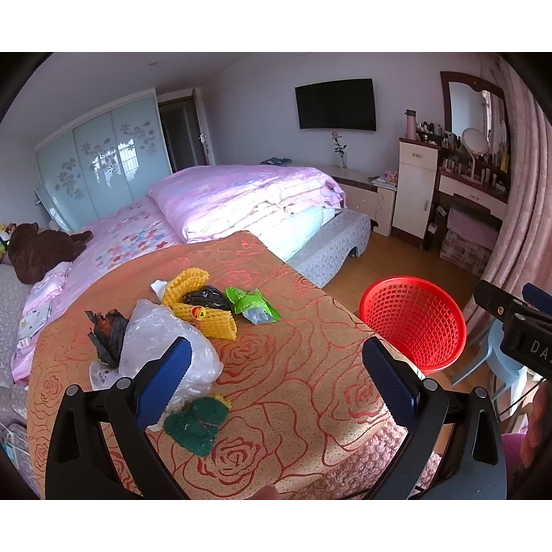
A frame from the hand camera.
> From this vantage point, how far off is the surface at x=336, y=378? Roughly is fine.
8in
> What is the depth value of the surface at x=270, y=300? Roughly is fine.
12in
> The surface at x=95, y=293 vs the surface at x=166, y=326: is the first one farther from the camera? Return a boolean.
true
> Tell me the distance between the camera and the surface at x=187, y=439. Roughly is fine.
5in
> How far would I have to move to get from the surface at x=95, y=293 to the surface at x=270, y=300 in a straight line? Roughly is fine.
17in
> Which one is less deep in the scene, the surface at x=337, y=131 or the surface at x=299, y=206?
the surface at x=299, y=206
